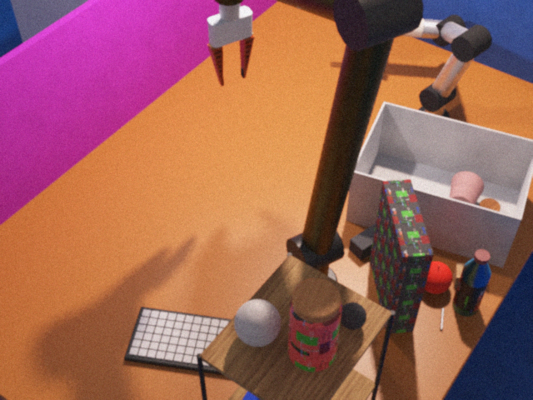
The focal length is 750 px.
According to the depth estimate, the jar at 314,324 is 3.2 ft from the camera.
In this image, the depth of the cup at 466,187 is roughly 5.9 ft.
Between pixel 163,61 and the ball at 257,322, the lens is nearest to the ball at 257,322.
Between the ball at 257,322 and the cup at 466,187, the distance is 3.0 ft.
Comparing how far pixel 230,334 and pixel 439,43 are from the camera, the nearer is pixel 230,334.
